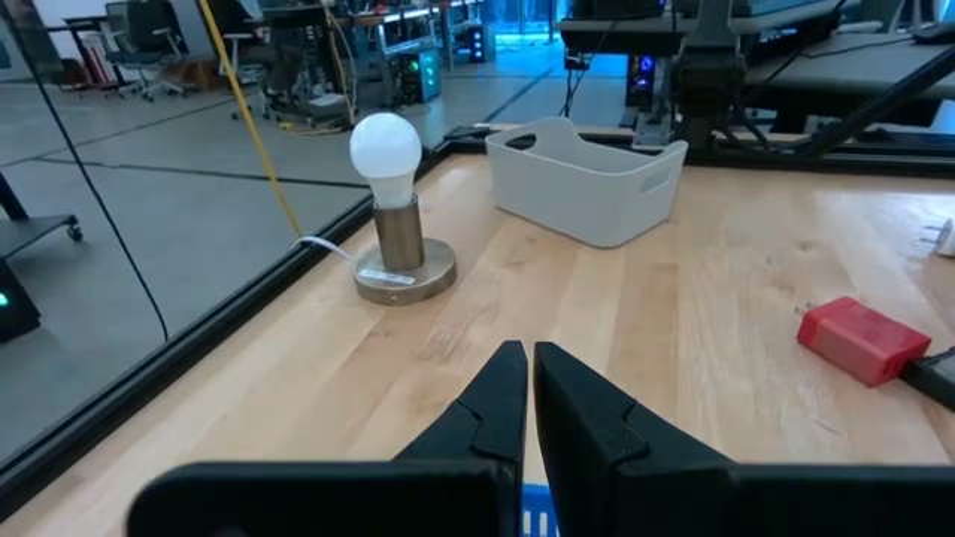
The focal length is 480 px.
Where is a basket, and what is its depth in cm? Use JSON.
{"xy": [588, 188], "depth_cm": 47.4}
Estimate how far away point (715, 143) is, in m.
0.689
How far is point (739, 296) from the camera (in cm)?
41.3
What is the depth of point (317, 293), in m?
0.458
